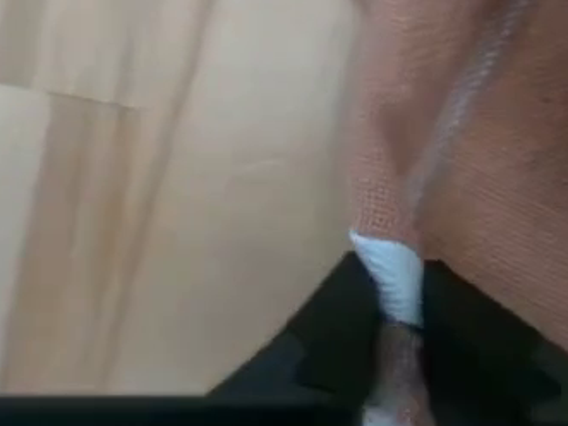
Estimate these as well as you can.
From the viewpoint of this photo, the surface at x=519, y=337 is 7.1 cm away.
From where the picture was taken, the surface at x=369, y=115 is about 9.8 cm away.
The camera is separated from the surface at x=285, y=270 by 10.8 cm.
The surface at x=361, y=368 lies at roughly 7.0 cm from the camera.
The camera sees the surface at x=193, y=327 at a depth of 10.8 cm.
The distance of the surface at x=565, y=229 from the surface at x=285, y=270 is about 5.4 cm.
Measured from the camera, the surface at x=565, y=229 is 10.0 cm away.
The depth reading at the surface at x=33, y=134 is 10.6 cm.
